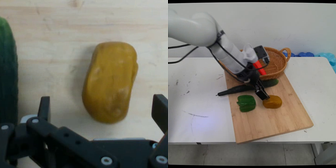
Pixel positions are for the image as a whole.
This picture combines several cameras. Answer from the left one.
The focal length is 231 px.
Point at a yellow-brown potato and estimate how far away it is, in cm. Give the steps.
Pixel: (110, 82)
Endpoints: (99, 121), (119, 41)
Apparent size = √((119 − 99)² + (121 − 41)²) = 82 px
Actual size ≈ 8.2 cm
Distance from the camera = focal length × actual size ÷ apparent size = 231 × 8.2 ÷ 82 = 23.1 cm
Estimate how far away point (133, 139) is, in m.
0.118
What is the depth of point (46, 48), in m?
0.268
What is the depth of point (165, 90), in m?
0.261
